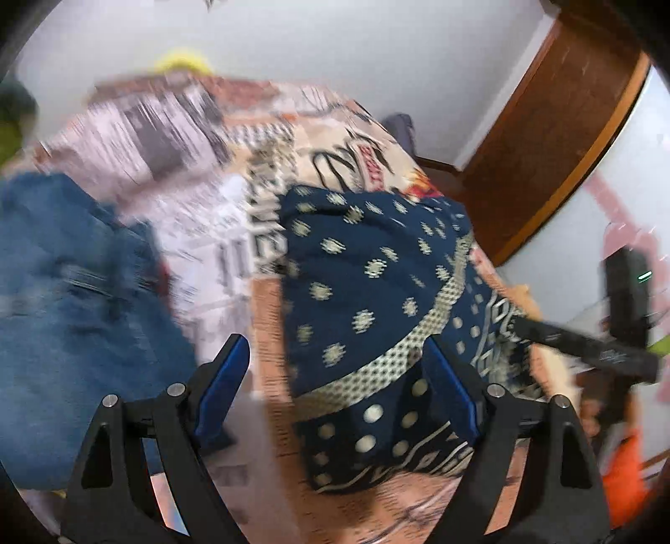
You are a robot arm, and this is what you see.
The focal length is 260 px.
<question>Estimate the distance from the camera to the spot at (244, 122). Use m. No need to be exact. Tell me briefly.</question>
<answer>0.40 m or so.</answer>
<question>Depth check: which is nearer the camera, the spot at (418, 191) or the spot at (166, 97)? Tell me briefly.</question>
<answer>Closer: the spot at (166, 97)</answer>
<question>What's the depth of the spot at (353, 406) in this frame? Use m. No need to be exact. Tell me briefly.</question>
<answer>Estimated at 0.11 m.</answer>
